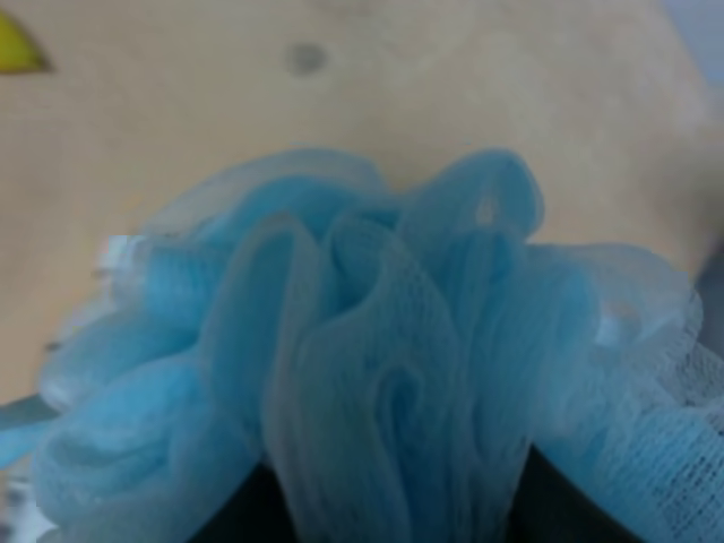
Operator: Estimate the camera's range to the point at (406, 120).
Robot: Roughly 405 mm.
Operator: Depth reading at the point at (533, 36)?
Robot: Roughly 448 mm.
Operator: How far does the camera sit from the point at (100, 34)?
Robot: Roughly 346 mm.
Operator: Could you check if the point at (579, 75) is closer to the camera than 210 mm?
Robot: No.
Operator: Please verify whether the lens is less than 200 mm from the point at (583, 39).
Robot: No.
